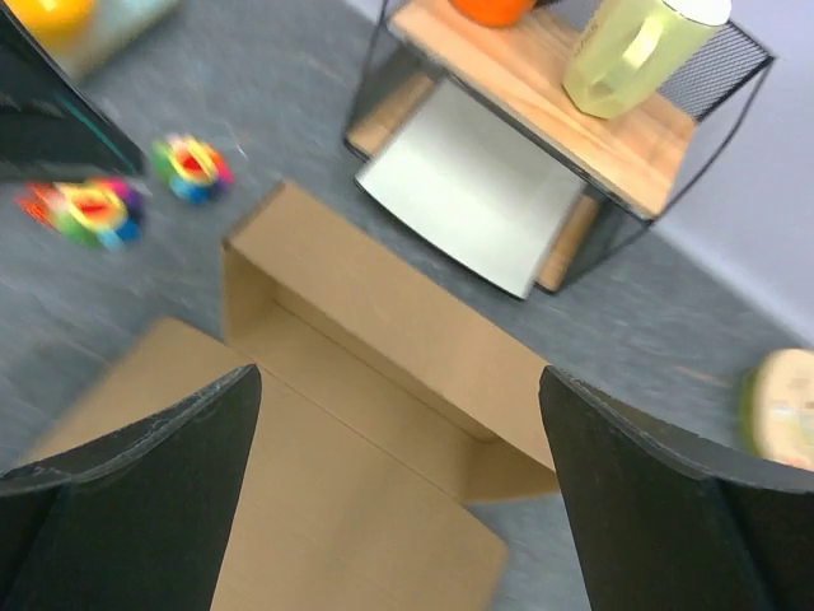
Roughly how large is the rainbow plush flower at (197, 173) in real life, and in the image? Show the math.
Actual span: about 7.1 cm
Endpoints: (164, 140), (218, 194)
Span in pixels = sqrt((218 - 164)^2 + (194 - 140)^2) = 76 px
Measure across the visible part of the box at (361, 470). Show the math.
Actual span: about 34.2 cm
Endpoints: (200, 332), (494, 584)
Span in pixels = sqrt((494 - 200)^2 + (584 - 332)^2) = 387 px
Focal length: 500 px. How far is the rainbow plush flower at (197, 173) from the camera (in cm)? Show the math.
Depth = focal length * actual span / span in pixels = 500 * 7.1 / 76 = 46.7 cm
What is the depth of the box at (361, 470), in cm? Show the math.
Depth = focal length * actual span / span in pixels = 500 * 34.2 / 387 = 44.2 cm
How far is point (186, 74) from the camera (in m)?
0.54
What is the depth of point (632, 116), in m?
0.47
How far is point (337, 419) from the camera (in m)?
0.45
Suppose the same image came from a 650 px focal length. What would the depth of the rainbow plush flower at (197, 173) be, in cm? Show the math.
Depth = focal length * actual span / span in pixels = 650 * 7.1 / 76 = 60.7 cm
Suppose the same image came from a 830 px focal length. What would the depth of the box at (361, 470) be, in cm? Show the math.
Depth = focal length * actual span / span in pixels = 830 * 34.2 / 387 = 73.3 cm
